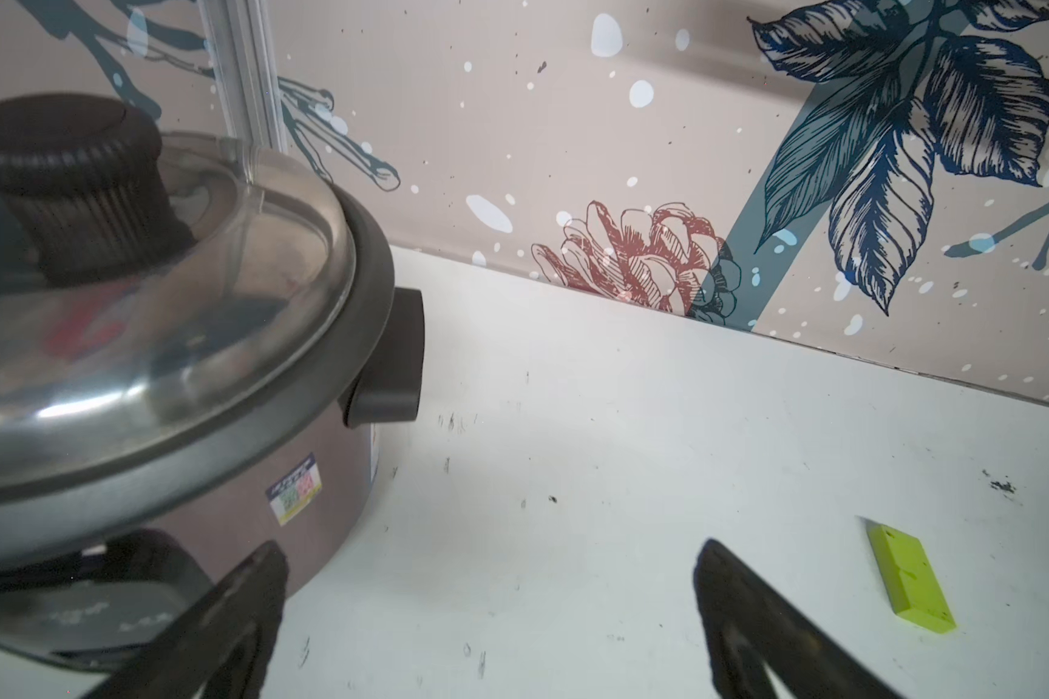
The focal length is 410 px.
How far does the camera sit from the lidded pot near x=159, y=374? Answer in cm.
11.2 centimetres
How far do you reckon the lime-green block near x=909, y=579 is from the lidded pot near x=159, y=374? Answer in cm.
46.8 centimetres
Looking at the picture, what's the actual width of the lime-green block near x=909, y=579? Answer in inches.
1.6 inches
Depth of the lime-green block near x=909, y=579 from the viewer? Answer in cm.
29.8 centimetres
